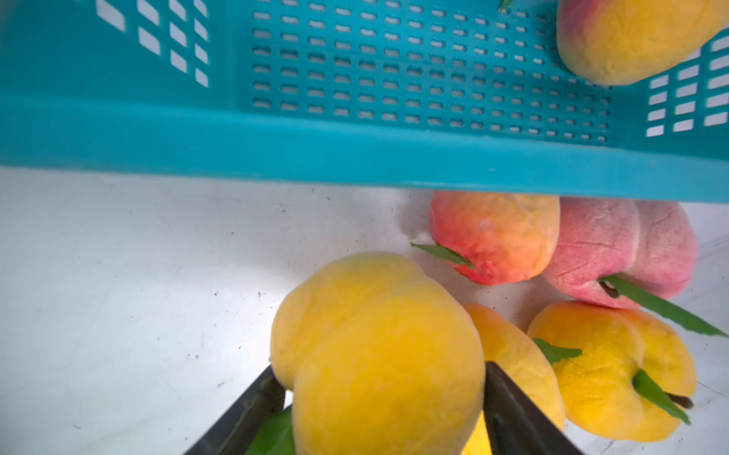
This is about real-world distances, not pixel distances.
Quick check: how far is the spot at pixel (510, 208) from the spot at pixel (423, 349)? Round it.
~0.07 meters
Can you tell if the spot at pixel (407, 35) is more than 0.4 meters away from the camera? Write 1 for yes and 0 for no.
0
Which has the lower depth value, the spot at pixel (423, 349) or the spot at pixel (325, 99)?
the spot at pixel (423, 349)
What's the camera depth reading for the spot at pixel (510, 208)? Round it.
~0.11 meters
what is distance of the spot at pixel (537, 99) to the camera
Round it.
~0.18 meters
